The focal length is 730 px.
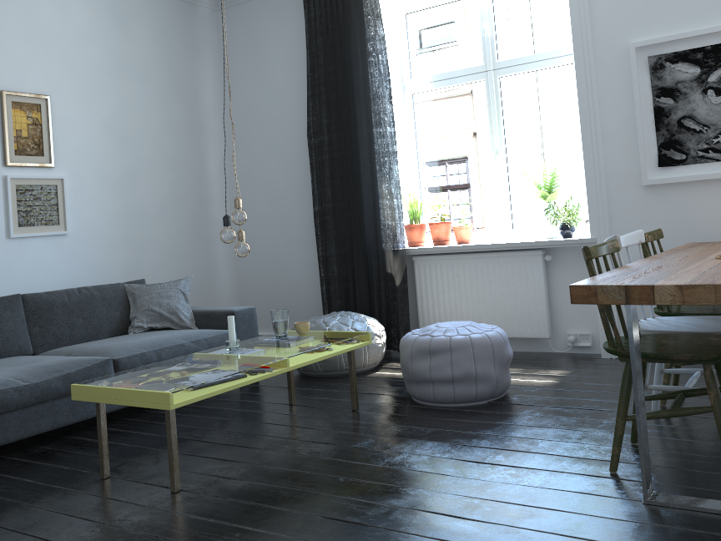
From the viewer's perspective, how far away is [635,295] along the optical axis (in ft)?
7.58

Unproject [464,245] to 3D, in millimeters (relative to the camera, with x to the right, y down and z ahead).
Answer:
(744, -185, 5281)

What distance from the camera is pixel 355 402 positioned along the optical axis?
12.9 feet

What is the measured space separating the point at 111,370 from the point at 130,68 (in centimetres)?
265

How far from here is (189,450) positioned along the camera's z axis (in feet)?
11.4

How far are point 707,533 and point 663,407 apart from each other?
1.41m

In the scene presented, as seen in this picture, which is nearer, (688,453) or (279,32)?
(688,453)

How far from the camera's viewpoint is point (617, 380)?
164 inches

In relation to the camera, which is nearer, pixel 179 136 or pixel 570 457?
pixel 570 457

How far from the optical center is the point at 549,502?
8.32 feet

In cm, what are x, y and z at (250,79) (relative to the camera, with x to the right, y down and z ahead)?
(-95, -164, 621)

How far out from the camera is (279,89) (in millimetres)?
6050

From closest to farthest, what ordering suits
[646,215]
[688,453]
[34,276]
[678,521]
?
[678,521]
[688,453]
[646,215]
[34,276]

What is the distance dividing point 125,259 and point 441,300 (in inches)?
93.2

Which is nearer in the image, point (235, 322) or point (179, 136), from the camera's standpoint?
point (235, 322)

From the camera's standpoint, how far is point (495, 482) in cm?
276

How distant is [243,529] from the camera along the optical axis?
251 centimetres

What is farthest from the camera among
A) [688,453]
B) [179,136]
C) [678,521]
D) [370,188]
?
[179,136]

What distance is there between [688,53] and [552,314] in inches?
74.0

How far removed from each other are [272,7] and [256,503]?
14.7ft

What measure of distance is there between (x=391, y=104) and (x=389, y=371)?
1.93m

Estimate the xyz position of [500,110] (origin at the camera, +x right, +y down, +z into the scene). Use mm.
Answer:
(1064, -1213, 5506)

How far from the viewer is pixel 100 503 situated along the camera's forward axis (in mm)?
2857
